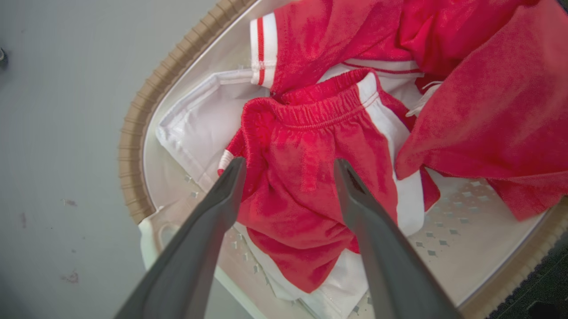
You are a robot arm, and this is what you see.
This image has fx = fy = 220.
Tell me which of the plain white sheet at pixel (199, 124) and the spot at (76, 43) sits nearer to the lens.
the plain white sheet at pixel (199, 124)

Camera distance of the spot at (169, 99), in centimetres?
14.1 centimetres

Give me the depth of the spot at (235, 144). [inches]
7.3 inches

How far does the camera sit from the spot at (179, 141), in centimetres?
15.3 centimetres

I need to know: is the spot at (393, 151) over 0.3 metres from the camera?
no

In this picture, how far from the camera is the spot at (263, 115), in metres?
0.169 metres

